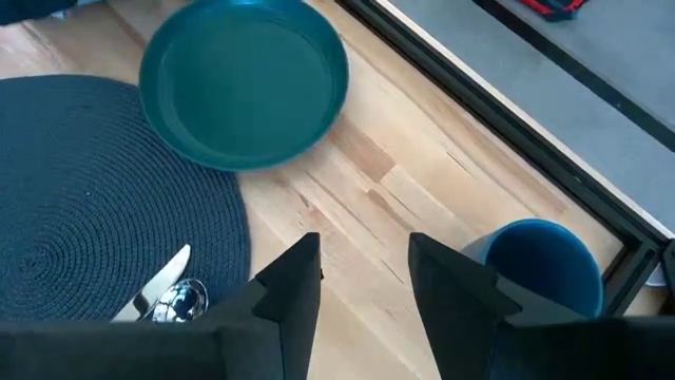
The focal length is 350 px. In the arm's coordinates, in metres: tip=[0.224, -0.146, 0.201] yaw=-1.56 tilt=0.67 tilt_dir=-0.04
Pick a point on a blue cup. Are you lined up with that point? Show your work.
Blue cup: at (533, 267)
Where the gripper would land if lowered straight down: (337, 284)
Gap right in the image ≈ 0.159 m
Gap up in the image ≈ 0.012 m
Image right, in the arm's axes = (cos(yaw), sin(yaw)) = (cos(-1.56), sin(-1.56)) = (0.011, -1.000)
Image up, in the arm's axes = (-sin(yaw), cos(yaw)) = (1.000, 0.011)
Move = gap right · image right + gap up · image up = 0.159 · (0.011, -1.000) + 0.012 · (1.000, 0.011) = (0.014, -0.159) m
Goal = tip + move = (0.224, -0.146) + (0.014, -0.159) = (0.238, -0.305) m
Distance to move = √(0.014² + (-0.159)²) = 0.160 m
Lined up (within 0.02 m)? 0.160 ≥ 0.02, so no
